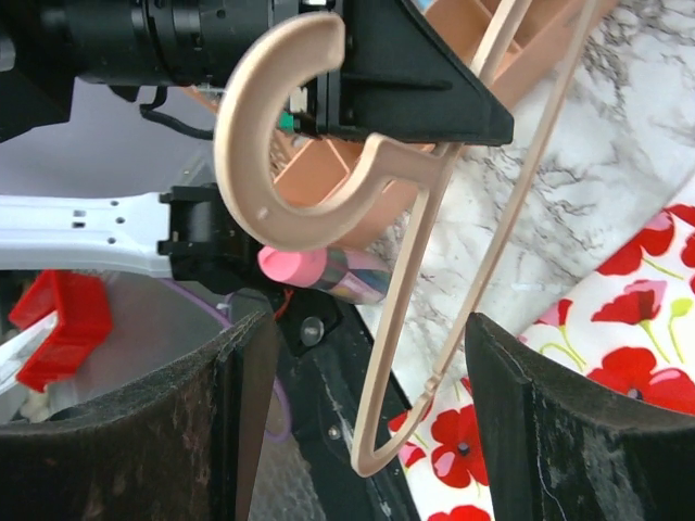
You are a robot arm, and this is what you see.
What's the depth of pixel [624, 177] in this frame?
32.8cm.
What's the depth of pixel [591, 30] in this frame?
36.8cm.
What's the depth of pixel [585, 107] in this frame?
35.8cm.
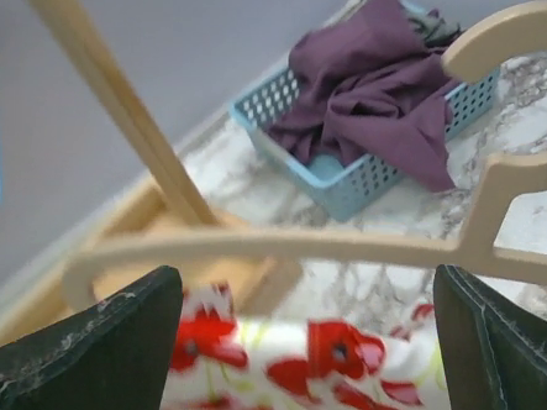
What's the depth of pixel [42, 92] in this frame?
65.3cm.
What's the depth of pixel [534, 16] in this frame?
16.5cm.
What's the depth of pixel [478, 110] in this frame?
65.8cm.
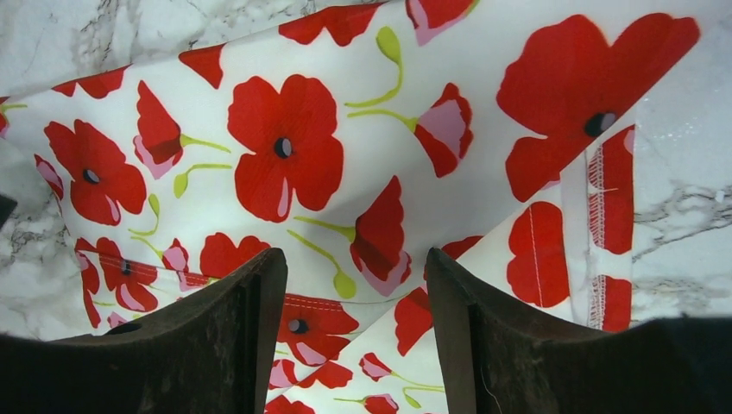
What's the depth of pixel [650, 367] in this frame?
3.5cm.
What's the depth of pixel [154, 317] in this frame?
8.2cm.
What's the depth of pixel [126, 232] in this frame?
21.9cm.
